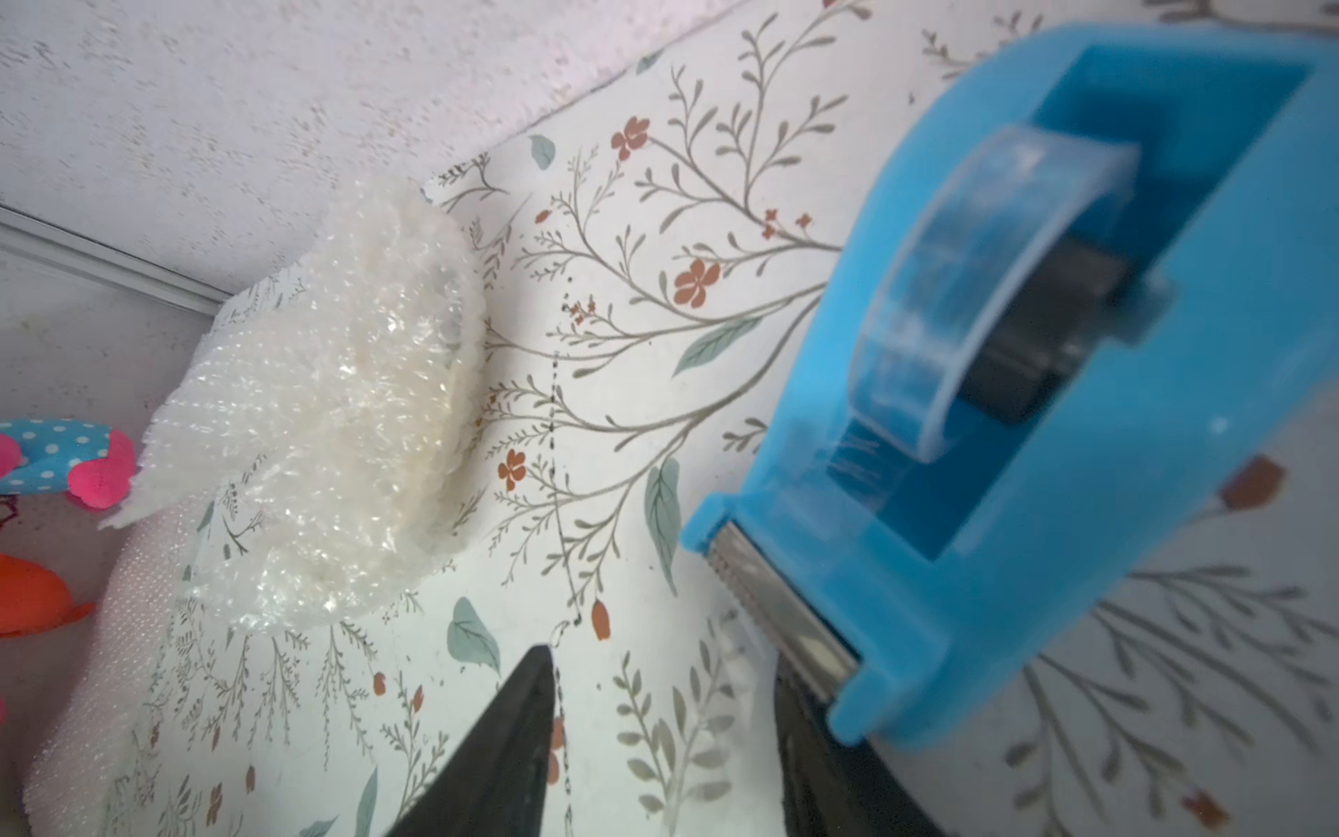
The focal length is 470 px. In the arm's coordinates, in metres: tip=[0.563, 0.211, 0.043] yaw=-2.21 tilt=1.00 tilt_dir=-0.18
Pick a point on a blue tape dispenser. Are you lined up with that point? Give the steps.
Blue tape dispenser: at (1013, 362)
Spot straight below the gripper: (715, 669)
Error right in the picture ≈ 0.066 m
Error up in the picture ≈ 0.038 m
Picture right, in the arm's axes = (cos(yaw), sin(yaw)) = (cos(-2.21), sin(-2.21)) = (-0.597, -0.803)
Picture up, in the arm's axes = (-sin(yaw), cos(yaw)) = (0.803, -0.597)
Move = error right × picture right + error up × picture up = 0.066 × (-0.597, -0.803) + 0.038 × (0.803, -0.597) = (-0.009, -0.076) m
Goal = tip + move = (0.563, 0.211) + (-0.009, -0.076) = (0.554, 0.135) m
Length of the move = √((-0.009)² + (-0.076)²) = 0.077 m
Lined up (within 0.02 m)? 0.077 ≥ 0.02, so no
